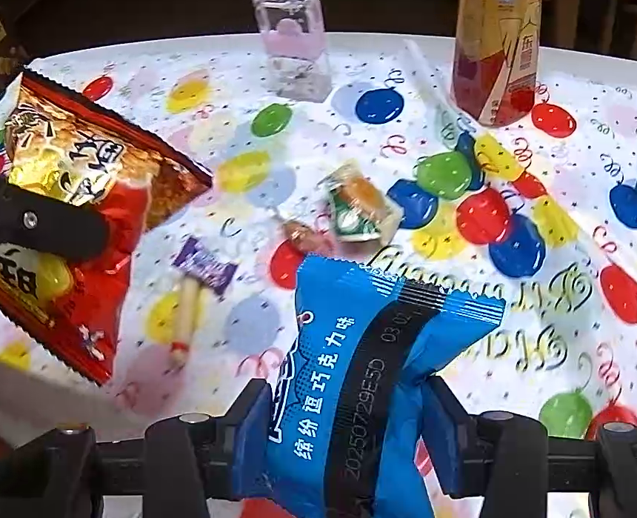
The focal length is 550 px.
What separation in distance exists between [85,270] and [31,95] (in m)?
0.083

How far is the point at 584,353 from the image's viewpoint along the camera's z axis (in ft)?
0.998

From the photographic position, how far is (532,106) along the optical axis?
455mm

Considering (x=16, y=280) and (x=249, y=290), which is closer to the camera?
(x=16, y=280)

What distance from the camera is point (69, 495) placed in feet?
0.218

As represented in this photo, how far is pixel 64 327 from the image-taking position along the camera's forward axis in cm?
19.3

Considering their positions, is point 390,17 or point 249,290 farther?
point 390,17

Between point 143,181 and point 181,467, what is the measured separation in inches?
5.91

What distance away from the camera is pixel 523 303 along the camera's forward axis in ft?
1.135

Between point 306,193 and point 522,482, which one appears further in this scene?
point 306,193

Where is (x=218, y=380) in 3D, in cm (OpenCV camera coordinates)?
(-6.4, 7.7, 34.5)

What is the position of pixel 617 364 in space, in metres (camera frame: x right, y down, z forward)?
(0.176, 0.063, 0.290)

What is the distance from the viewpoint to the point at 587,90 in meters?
0.465

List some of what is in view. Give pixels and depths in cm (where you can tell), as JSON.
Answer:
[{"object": "blue chocolate snack packet", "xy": [374, 396], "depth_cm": 12.9}, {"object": "lollipop", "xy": [296, 235], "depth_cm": 38.7}, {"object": "juice bottle", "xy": [498, 16], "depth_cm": 36.6}, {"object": "pale stick snack", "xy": [187, 320], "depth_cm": 37.5}, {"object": "clear acrylic block", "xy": [289, 20]}, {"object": "purple candy", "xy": [204, 264], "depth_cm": 38.6}]

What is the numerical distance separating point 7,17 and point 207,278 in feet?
8.166

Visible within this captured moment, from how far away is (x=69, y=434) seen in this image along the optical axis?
0.084 meters

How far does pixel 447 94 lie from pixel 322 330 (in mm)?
385

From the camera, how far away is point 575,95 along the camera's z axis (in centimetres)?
46.3
